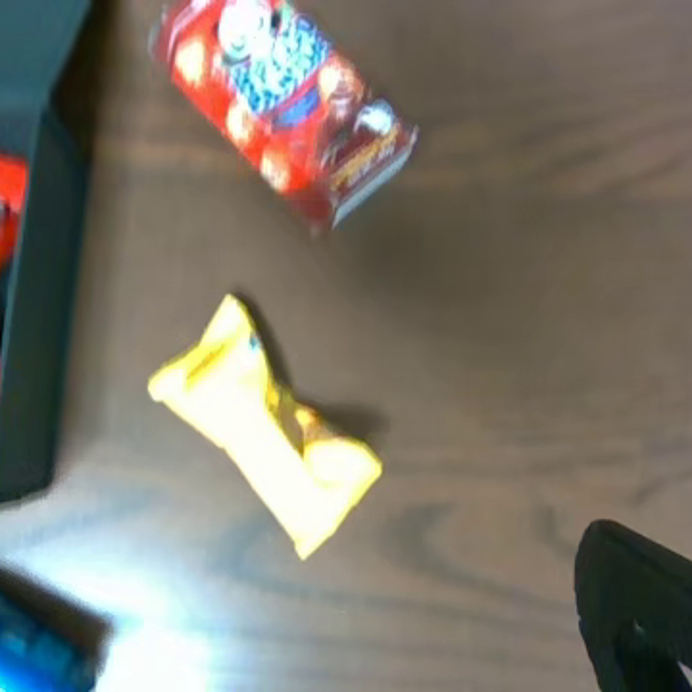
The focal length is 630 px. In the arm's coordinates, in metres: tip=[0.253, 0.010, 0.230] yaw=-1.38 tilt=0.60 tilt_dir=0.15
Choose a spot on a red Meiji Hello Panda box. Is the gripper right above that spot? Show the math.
Red Meiji Hello Panda box: pixel (320, 133)
Going straight down, the gripper lands at: (250, 486)
Offset right in the picture ≈ 0.035 m
Offset up in the picture ≈ 0.182 m
Picture right, in the arm's axes = (cos(yaw), sin(yaw)) = (cos(-1.38), sin(-1.38)) = (0.190, -0.982)
Picture up, in the arm's axes = (-sin(yaw), cos(yaw)) = (0.982, 0.190)
Move = offset right * picture right + offset up * picture up = 0.035 * (0.190, -0.982) + 0.182 * (0.982, 0.190) = (0.185, 0.000) m
Goal = tip + move = (0.253, 0.010) + (0.185, 0.000) = (0.438, 0.010) m
Length of the move = sqrt(0.185^2 + 0.000^2) = 0.185 m
Lined up (within 0.02 m)? 0.185 >= 0.02, so no
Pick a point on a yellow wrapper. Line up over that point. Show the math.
Yellow wrapper: pixel (312, 469)
Going straight down, the gripper lands at: (250, 486)
Offset right in the picture ≈ 0.029 m
Offset up in the picture ≈ 0.010 m
Picture right, in the arm's axes = (cos(yaw), sin(yaw)) = (cos(-1.38), sin(-1.38)) = (0.190, -0.982)
Picture up, in the arm's axes = (-sin(yaw), cos(yaw)) = (0.982, 0.190)
Move = offset right * picture right + offset up * picture up = 0.029 * (0.190, -0.982) + 0.010 * (0.982, 0.190) = (0.015, -0.027) m
Goal = tip + move = (0.253, 0.010) + (0.015, -0.027) = (0.268, -0.017) m
Length of the move = sqrt(0.015^2 + (-0.027)^2) = 0.031 m
Lined up before moving (within 0.02 m)? 0.031 >= 0.02, so no
